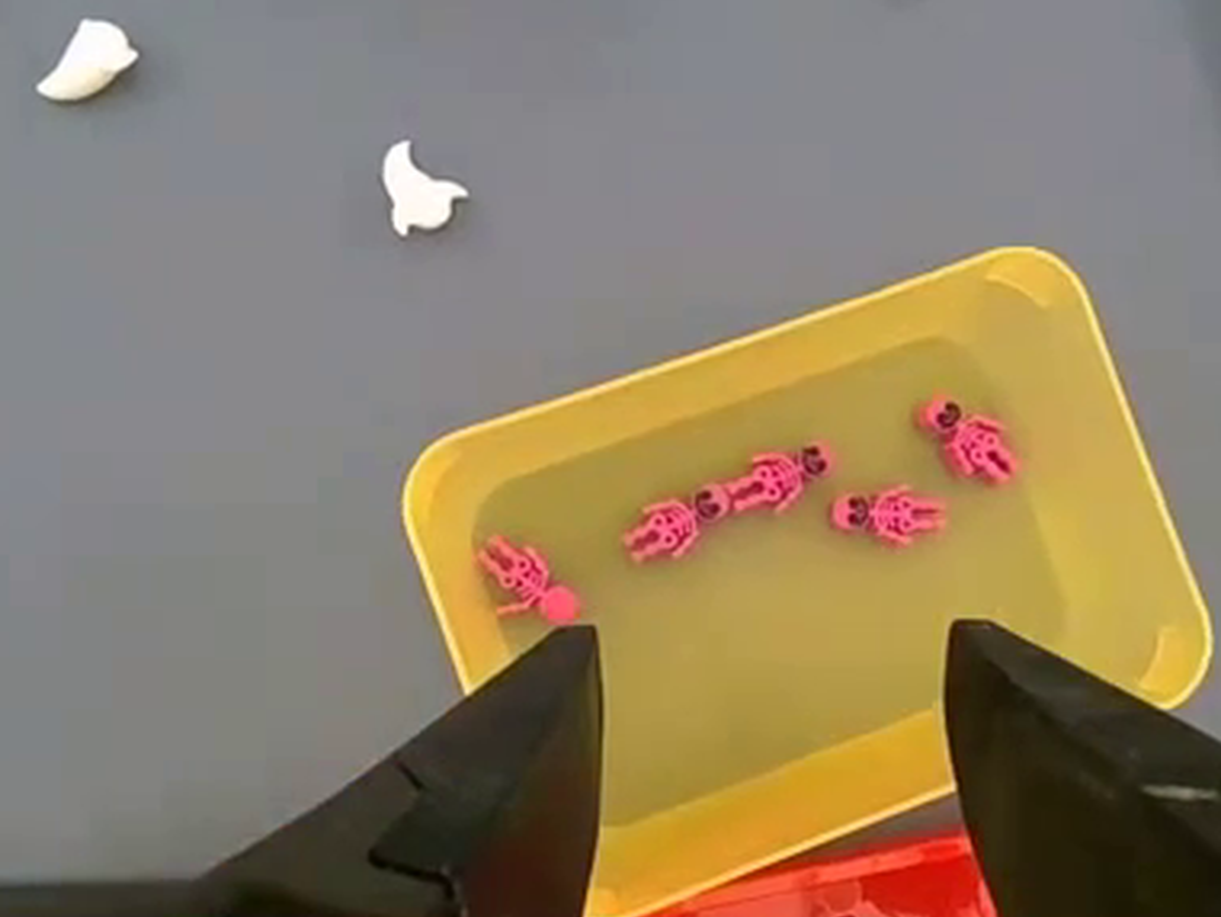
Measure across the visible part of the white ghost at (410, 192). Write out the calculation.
Real span ≈ 2.6 cm
Endpoints: (382, 169), (444, 221)
Span in pixels = √((444 − 382)² + (221 − 169)²) = 81 px
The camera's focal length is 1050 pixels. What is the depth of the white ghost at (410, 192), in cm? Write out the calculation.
Depth = focal length × real span / span in pixels = 1050 × 2.6 / 81 = 33.7 cm
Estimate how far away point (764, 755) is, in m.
0.320
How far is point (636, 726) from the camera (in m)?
0.318
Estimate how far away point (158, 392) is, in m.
0.318
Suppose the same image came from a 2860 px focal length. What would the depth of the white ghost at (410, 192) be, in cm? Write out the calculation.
Depth = focal length × real span / span in pixels = 2860 × 2.6 / 81 = 91.8 cm
